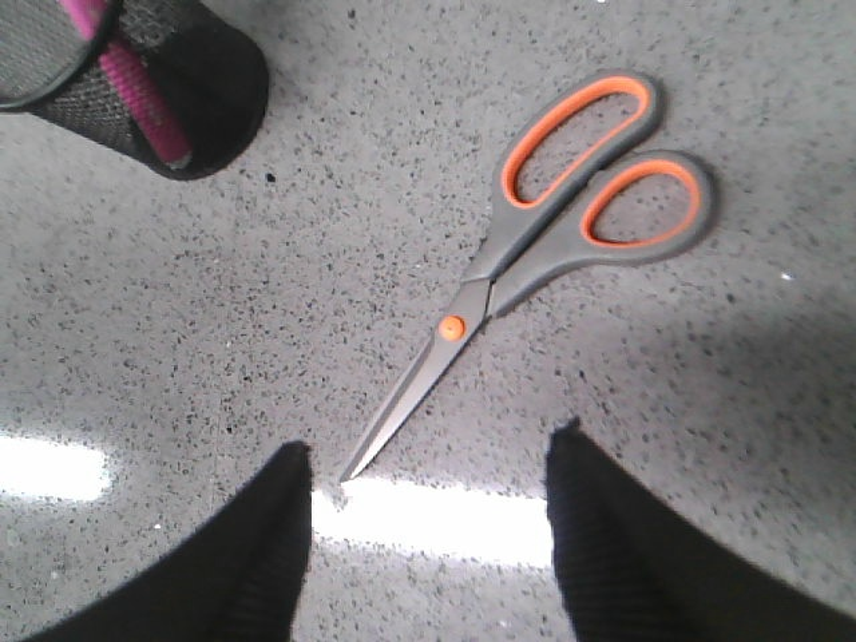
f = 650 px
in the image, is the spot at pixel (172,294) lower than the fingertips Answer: no
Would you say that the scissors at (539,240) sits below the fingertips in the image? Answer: no
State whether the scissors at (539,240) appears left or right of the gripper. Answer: right
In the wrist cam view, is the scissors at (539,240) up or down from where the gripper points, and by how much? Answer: 6 mm up
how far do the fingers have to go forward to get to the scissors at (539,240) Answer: approximately 149 mm
